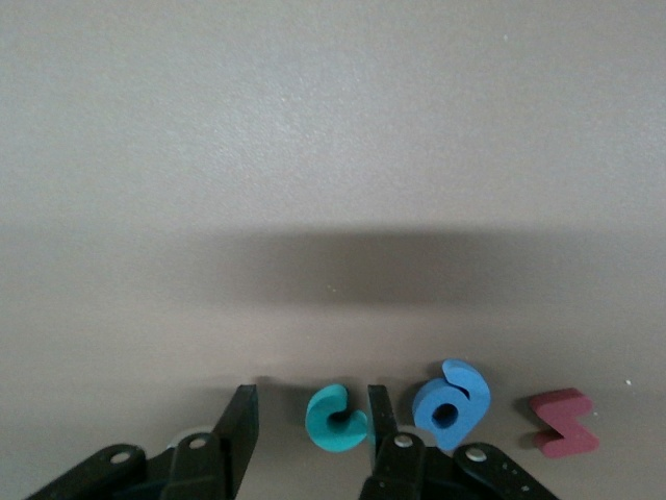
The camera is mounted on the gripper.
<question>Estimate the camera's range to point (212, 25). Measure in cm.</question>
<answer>About 14.6 cm.</answer>
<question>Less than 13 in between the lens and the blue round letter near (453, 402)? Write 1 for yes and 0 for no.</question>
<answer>1</answer>
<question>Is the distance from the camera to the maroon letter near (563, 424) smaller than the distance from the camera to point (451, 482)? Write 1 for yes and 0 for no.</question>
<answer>0</answer>
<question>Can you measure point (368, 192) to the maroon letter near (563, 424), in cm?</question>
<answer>~12.1 cm</answer>
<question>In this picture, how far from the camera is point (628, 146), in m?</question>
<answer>Estimated at 0.148 m.</answer>
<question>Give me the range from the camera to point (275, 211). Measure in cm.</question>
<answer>About 15.6 cm from the camera.</answer>
